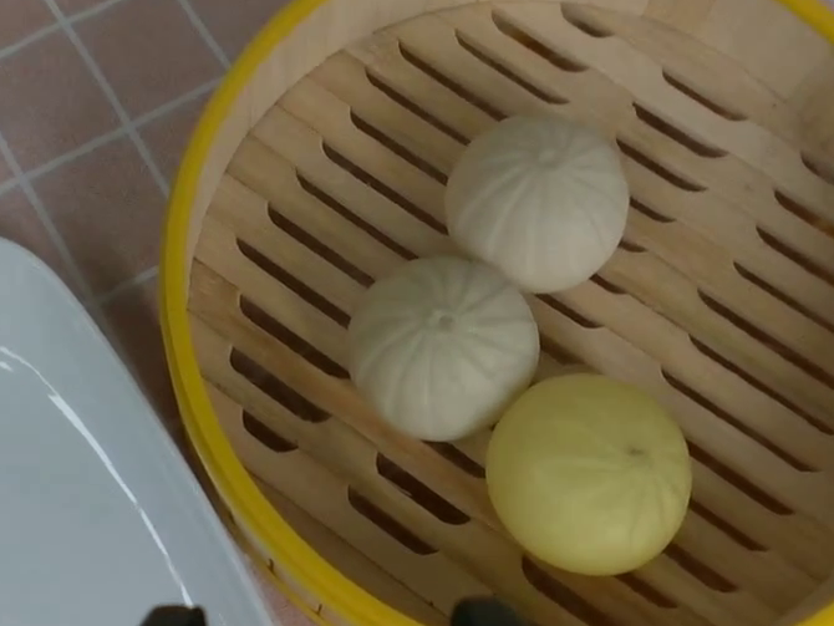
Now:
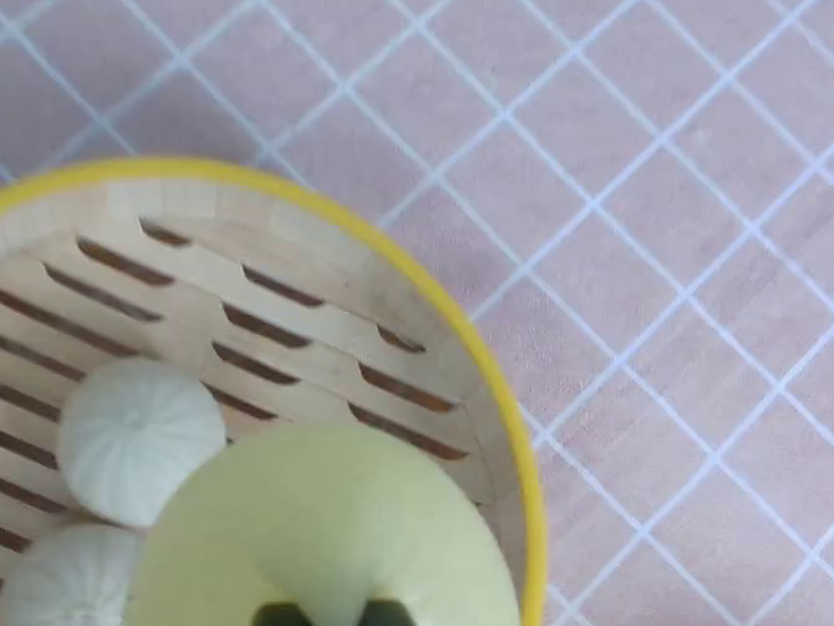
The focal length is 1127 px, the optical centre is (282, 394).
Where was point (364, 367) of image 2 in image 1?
[779, 194]
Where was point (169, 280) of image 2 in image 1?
[582, 68]
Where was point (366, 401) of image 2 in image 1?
[778, 227]
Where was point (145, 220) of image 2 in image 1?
[566, 7]
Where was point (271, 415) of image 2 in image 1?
[670, 219]
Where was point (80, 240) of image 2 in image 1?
[495, 15]
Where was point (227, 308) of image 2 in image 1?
[637, 106]
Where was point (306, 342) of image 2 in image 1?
[720, 154]
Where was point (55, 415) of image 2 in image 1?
[439, 173]
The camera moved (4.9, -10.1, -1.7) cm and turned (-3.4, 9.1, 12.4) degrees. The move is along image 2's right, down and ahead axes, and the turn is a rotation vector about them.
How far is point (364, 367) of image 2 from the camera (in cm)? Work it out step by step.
Same point in image 1: (779, 194)
Lens distortion: small
Corrected for the turn = (779, 194) rotated by (3.4, -9.1, -12.4) degrees = (526, 57)
Shift in y = 57 - 367 = -310 px
Pixels from centre = 57 - 394 = -337 px
Depth = (focal length * move down - pixels from centre * move ahead) / shift = (1127 * (-10.1) - (-337) * (-1.7)) / (-310) = (-11382.7 - 572.9) / (-310) = -11955.6 / (-310) = 38.6 cm
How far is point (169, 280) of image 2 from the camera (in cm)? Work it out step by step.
Same point in image 1: (582, 68)
Lens distortion: small
Corrected for the turn = (582, 68) rotated by (3.4, -9.1, -12.4) degrees = (319, -34)
Shift in y = -34 - 280 = -314 px
Pixels from centre = -34 - 394 = -428 px
Depth = (focal length * move down - pixels from centre * move ahead) / shift = (1127 * (-10.1) - (-428) * (-1.7)) / (-314) = (-11382.7 - 727.6) / (-314) = -12110.3 / (-314) = 38.6 cm
